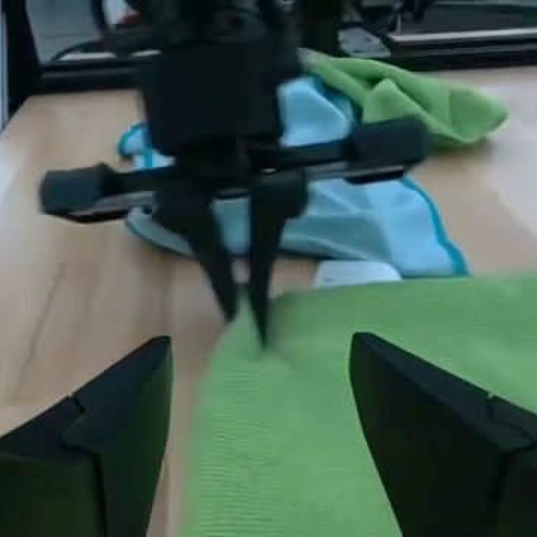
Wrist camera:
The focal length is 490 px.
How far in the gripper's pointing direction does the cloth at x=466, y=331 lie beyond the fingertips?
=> Still 12.3 cm.
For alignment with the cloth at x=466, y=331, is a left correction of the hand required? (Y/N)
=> N.
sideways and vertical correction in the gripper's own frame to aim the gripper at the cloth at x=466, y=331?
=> You'd move 11.8 cm to the right and 6.0 cm down.
